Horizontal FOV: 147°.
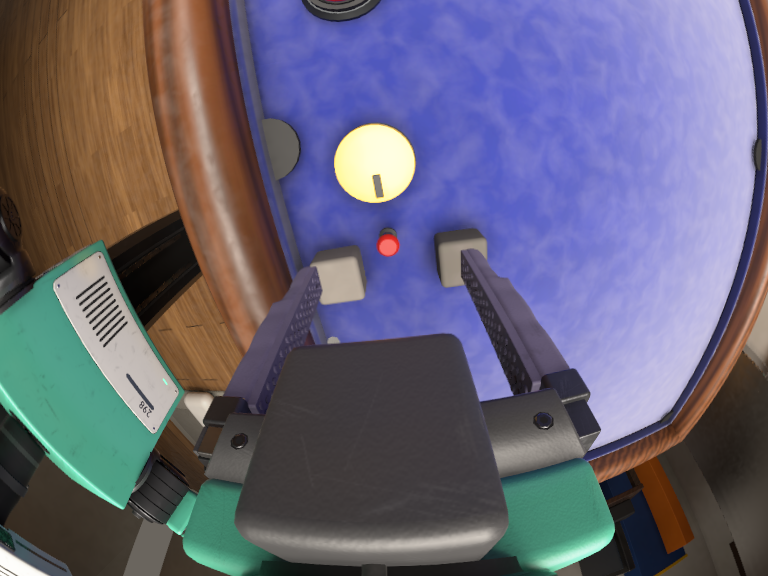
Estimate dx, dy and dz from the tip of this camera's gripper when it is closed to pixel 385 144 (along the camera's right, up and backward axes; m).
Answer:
(-0.001, 0.164, -0.165)

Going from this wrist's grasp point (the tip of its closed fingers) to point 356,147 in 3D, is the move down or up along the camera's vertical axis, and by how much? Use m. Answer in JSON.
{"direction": "up", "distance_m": 0.161}

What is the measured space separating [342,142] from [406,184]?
3.79 inches

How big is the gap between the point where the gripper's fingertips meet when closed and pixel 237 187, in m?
0.244

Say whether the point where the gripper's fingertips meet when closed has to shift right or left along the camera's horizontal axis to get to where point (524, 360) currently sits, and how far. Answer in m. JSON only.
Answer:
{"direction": "right", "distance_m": 0.040}

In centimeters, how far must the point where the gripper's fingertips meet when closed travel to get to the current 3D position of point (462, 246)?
24.5

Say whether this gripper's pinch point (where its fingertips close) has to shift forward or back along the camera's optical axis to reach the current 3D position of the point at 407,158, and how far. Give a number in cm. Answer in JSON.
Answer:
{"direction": "forward", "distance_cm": 17.4}

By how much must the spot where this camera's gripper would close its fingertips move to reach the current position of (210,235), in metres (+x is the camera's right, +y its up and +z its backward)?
(-0.210, 0.053, -0.144)

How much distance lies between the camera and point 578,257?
44.8 cm

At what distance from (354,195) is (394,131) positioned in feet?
0.315

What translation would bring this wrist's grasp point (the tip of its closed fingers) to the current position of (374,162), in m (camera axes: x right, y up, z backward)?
(-0.015, 0.144, -0.176)

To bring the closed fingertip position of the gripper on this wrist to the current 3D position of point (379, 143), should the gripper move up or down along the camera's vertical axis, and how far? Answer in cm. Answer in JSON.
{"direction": "up", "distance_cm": 16.5}

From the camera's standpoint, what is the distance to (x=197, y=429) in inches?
81.22

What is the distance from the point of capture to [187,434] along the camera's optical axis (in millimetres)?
2140

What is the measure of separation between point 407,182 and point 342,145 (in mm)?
94

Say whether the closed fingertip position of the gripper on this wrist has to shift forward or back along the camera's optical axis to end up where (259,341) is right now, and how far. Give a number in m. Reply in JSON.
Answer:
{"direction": "back", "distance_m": 0.061}

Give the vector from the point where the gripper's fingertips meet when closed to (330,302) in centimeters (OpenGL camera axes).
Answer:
(-8.1, -3.1, -26.3)

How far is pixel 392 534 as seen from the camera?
0.074ft

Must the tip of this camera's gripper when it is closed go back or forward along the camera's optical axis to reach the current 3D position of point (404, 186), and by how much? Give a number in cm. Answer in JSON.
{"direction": "forward", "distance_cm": 19.3}

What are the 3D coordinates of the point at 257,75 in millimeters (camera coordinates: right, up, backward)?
(-178, 298, -319)
